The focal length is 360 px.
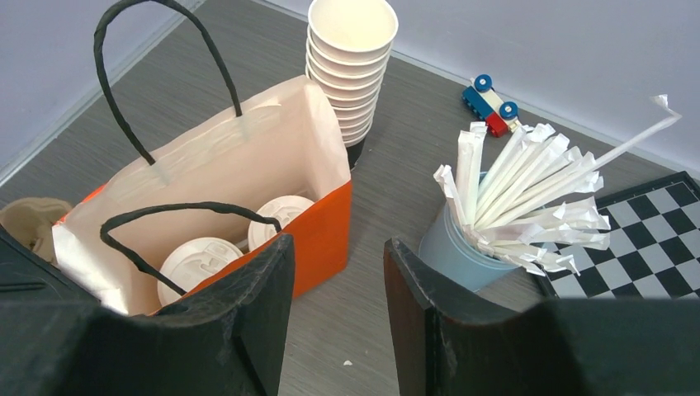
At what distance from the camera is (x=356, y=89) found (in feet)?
1.23

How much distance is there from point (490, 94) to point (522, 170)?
0.885ft

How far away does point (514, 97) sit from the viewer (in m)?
0.65

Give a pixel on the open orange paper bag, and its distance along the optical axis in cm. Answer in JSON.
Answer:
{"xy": [326, 227], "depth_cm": 31.4}

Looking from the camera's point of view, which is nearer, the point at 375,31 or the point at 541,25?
the point at 375,31

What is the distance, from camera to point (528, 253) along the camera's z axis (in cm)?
30.2

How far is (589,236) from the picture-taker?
0.29 m

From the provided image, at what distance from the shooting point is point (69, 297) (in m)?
0.24

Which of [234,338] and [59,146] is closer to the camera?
[234,338]

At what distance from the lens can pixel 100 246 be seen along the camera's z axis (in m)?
0.28

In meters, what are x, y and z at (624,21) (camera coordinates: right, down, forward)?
(0.379, -0.246, 0.480)

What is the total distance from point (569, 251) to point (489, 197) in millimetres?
201

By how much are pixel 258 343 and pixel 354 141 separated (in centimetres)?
40.1

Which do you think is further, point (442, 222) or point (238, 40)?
point (238, 40)

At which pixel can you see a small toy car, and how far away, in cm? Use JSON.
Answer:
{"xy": [491, 103], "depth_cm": 58.3}

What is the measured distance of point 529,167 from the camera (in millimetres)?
352

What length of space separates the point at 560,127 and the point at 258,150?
54.3 centimetres

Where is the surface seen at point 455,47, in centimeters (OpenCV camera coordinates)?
(19.5, -27.6, 63.3)

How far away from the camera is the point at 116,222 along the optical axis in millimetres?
285
